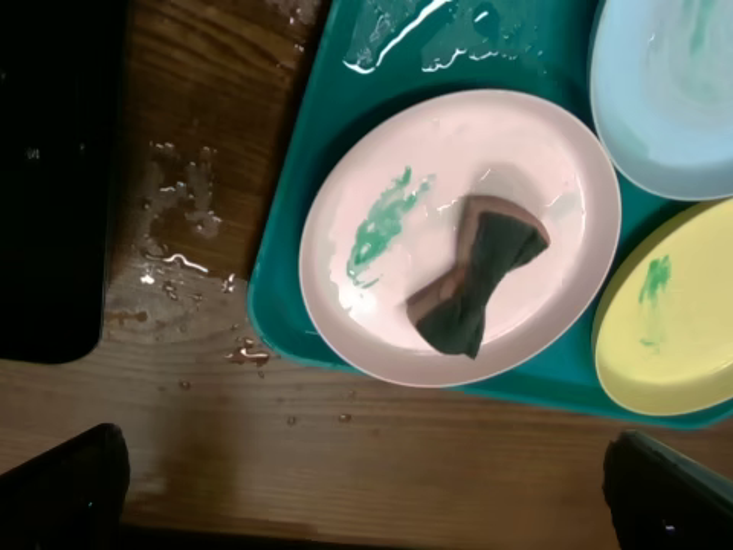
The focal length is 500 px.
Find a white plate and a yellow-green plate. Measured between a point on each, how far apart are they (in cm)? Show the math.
White plate: at (490, 142), depth ≈ 26.6 cm
Yellow-green plate: at (724, 292), depth ≈ 35.5 cm
Gap in the image plane ≈ 20.9 cm
Depth gap = 35.5 - 26.6 = 8.9 cm
Total distance = √(gap in the image plane² + depth gap²) = √(20.9² + 8.9²) = 22.7 cm
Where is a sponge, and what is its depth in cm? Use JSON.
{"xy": [504, 239], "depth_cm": 26.9}
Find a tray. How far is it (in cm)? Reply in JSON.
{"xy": [443, 52], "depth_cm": 24.2}
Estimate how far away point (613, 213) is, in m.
0.286
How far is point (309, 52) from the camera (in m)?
0.235
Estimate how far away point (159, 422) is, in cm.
33.2
